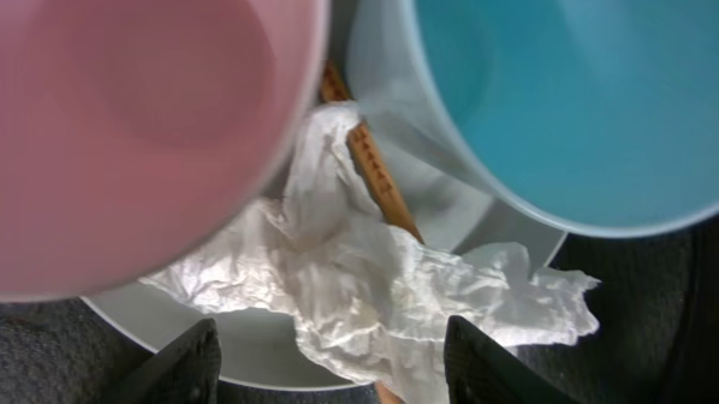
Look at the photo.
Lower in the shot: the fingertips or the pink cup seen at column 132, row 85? The fingertips.
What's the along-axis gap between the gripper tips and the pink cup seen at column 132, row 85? Approximately 5.6 centimetres.
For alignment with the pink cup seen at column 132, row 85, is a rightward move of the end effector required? no
